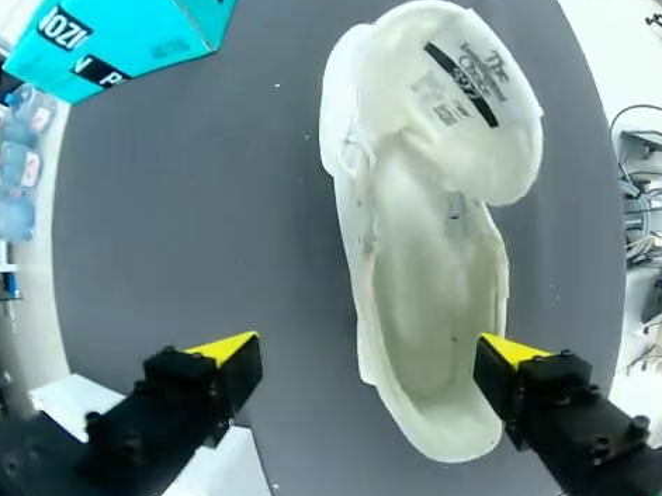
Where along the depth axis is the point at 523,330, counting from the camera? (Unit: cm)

20.8 centimeters

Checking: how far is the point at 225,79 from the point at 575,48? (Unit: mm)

398 millimeters

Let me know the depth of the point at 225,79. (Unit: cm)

24.0 centimeters

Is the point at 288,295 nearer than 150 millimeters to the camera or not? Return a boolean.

false

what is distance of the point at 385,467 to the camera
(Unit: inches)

8.8 inches

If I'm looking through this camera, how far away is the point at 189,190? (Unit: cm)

24.3 centimeters

